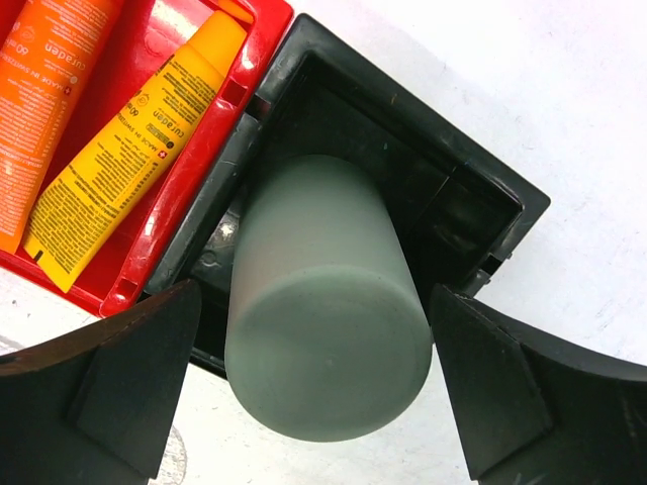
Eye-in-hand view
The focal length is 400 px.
The distance from the camera to the yellow tube at column 132, row 163 is 18 cm.
Along the camera's viewing axis, the pale green cup at column 324, row 334 is 11 cm out.
Weighing the point at column 345, row 292 against the orange tube at column 45, row 91 for camera distance, the nearer is the point at column 345, row 292.
From the lens, the point at column 338, row 71 is about 14 cm away.
